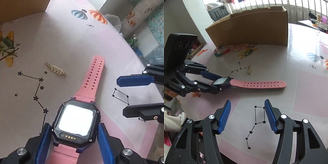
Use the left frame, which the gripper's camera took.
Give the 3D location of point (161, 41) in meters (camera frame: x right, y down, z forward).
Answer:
(1.070, -0.573, 1.464)

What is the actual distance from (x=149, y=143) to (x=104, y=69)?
0.137 meters

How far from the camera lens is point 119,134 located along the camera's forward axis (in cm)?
14.5

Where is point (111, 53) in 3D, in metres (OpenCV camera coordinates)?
(0.052, -0.052, 0.226)

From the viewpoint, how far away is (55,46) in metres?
0.161

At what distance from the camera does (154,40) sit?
5.114 feet

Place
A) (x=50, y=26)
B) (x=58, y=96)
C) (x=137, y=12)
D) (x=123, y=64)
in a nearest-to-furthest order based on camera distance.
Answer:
(x=58, y=96) → (x=50, y=26) → (x=123, y=64) → (x=137, y=12)

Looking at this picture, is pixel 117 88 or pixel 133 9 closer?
pixel 117 88

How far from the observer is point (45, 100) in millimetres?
118

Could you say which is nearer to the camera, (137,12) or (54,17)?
(54,17)

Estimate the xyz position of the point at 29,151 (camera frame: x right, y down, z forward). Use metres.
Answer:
(-0.033, 0.044, 0.070)

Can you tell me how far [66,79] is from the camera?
14.4 centimetres

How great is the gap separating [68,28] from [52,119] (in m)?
0.146

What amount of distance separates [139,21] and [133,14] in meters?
0.107

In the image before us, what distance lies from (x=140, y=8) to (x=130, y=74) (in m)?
1.544

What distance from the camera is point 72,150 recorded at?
9.6cm

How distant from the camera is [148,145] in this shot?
0.164 metres

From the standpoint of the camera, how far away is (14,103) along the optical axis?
10.1 centimetres

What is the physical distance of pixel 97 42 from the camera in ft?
0.725

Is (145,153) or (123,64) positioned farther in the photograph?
(123,64)

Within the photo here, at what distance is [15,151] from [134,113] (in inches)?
5.25

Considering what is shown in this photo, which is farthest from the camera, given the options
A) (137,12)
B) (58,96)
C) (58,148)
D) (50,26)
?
(137,12)

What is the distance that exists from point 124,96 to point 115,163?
0.130m
